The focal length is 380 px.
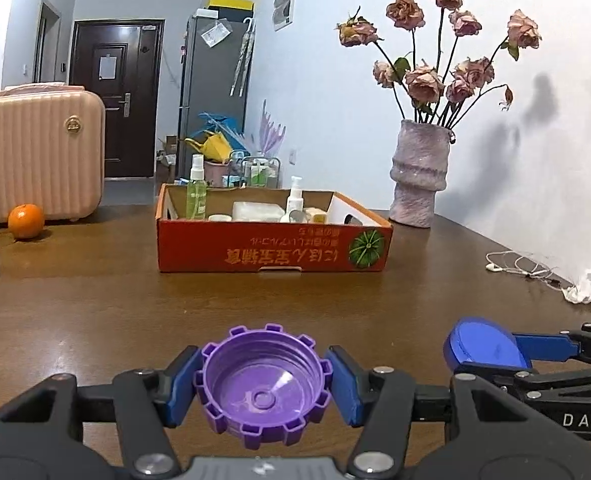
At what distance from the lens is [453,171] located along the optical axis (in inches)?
38.69

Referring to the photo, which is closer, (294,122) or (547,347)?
(547,347)

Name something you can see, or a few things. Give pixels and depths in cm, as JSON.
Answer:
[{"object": "blue lid", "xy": [484, 349], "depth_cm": 20.9}, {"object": "purple ridged bottle cap", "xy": [263, 394], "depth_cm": 13.0}, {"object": "orange cardboard box", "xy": [273, 251], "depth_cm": 48.2}, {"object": "wooden table", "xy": [67, 324], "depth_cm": 31.2}, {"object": "pink suitcase", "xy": [26, 163], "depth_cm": 50.8}]

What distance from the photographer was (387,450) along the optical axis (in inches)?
2.45

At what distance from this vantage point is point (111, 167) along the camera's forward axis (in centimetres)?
434.9

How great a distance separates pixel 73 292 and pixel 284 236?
0.27 metres

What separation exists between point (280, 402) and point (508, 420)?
0.08 meters

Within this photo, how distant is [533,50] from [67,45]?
476.7 cm

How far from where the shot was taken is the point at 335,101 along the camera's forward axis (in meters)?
1.65

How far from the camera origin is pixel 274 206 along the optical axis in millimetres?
675

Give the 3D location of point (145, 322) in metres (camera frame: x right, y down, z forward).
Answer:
(-0.146, 0.080, 0.342)

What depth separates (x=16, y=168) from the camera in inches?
19.73

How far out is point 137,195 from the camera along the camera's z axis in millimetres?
3709

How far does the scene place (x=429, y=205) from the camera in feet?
2.72

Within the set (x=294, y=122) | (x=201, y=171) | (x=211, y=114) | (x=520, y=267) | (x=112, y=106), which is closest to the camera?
(x=201, y=171)

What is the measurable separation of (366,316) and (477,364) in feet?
0.76

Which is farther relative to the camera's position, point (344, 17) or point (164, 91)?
point (164, 91)

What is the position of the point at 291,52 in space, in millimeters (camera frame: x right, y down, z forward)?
(-9, -1169, 2133)
